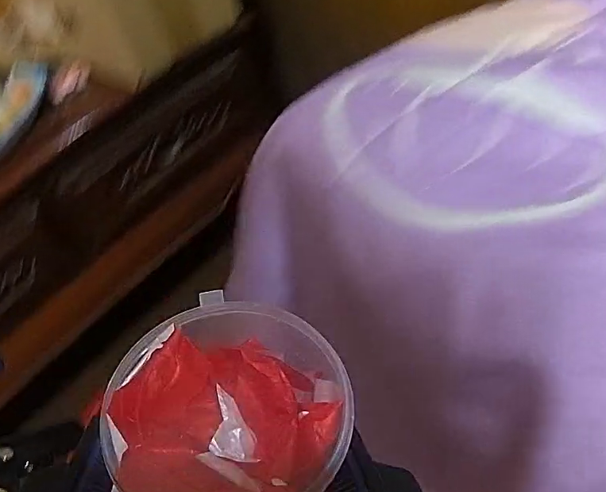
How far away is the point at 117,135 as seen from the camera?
0.595 metres

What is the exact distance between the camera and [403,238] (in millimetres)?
207

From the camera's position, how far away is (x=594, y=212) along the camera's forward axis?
182 millimetres

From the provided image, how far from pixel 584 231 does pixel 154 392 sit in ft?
0.567

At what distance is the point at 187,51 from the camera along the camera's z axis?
1.965 ft

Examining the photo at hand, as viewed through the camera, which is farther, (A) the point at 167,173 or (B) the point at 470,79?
(A) the point at 167,173

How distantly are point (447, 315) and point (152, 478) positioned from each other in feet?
0.434

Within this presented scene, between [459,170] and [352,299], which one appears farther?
[352,299]

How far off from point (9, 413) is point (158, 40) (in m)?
0.729

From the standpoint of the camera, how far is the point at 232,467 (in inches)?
3.55

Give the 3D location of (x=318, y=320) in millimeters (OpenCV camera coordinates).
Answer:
(9, 44, 290)

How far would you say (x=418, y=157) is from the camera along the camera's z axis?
0.226m

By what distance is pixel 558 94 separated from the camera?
22.8cm

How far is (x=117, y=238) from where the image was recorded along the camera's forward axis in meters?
0.669

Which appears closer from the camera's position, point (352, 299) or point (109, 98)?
point (352, 299)

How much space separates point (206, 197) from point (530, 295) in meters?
0.643

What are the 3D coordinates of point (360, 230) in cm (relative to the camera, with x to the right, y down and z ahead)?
(2.7, -0.7, 22.6)

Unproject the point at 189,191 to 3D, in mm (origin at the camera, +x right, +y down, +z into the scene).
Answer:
(-171, -85, 728)

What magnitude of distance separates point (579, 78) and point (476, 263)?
0.143 meters

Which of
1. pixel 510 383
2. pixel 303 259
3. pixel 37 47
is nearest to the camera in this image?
pixel 510 383

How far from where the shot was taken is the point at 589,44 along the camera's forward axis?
0.256 meters

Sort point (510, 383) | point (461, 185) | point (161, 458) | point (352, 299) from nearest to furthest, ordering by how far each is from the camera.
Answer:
point (161, 458)
point (510, 383)
point (461, 185)
point (352, 299)

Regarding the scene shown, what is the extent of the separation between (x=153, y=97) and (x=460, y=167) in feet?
1.650
